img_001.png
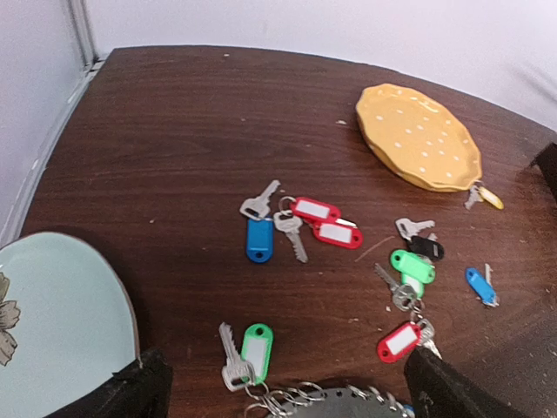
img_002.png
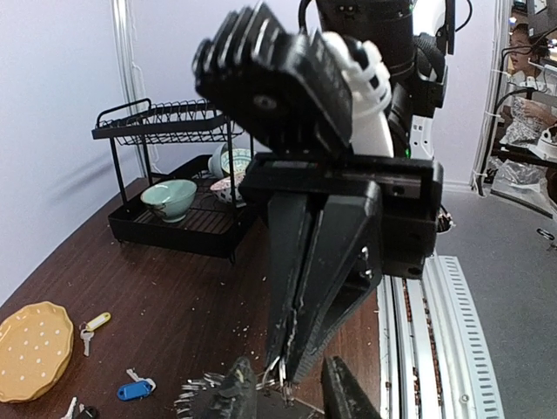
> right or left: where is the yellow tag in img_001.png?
right
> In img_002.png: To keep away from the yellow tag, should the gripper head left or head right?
right
